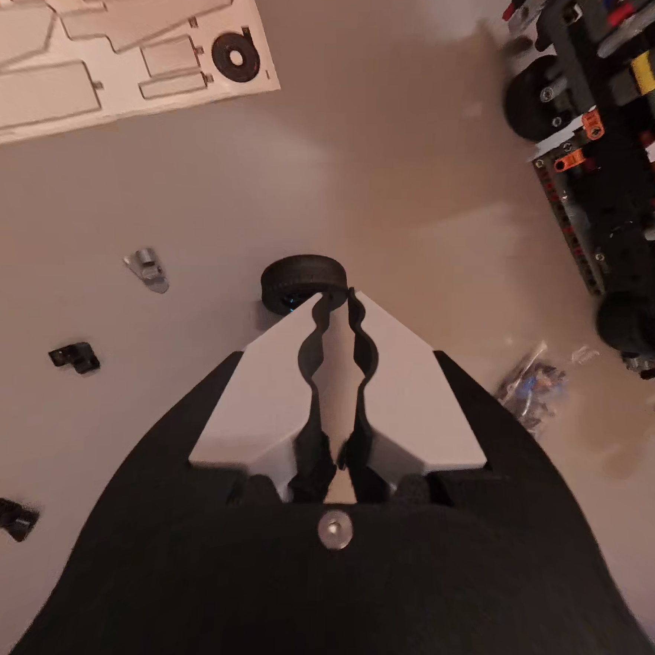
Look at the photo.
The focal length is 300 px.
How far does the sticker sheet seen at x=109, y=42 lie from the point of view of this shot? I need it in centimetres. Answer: 14.8 centimetres.
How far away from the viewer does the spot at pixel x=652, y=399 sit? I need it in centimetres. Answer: 22.0 centimetres.
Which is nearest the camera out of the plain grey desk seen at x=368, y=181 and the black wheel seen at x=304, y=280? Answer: The black wheel.
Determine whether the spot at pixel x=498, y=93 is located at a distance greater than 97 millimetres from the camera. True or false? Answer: True.
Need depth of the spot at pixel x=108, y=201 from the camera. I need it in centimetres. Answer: 15.4 centimetres.
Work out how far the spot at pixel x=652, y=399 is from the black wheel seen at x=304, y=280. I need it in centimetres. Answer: 28.3 centimetres.
